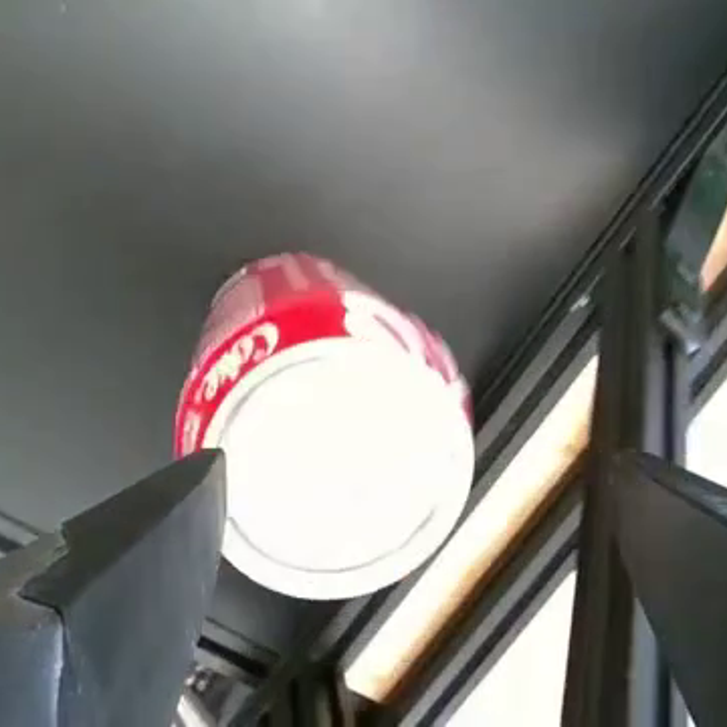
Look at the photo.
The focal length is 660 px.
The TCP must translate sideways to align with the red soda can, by 1.4 centimetres to the left.
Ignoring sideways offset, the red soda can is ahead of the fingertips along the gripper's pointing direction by 2.1 centimetres.
